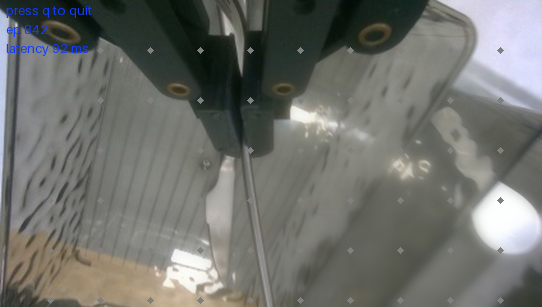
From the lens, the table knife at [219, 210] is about twenty-two centimetres away.
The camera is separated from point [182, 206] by twenty-one centimetres.
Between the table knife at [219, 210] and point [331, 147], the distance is ten centimetres.
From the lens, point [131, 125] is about nineteen centimetres away.
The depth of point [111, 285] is twenty-two centimetres.
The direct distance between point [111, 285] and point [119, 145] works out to twelve centimetres.
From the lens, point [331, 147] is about twenty centimetres away.
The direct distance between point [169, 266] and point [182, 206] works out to six centimetres.
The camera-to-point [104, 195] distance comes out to twenty-one centimetres.
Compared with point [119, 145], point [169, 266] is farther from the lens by five centimetres.
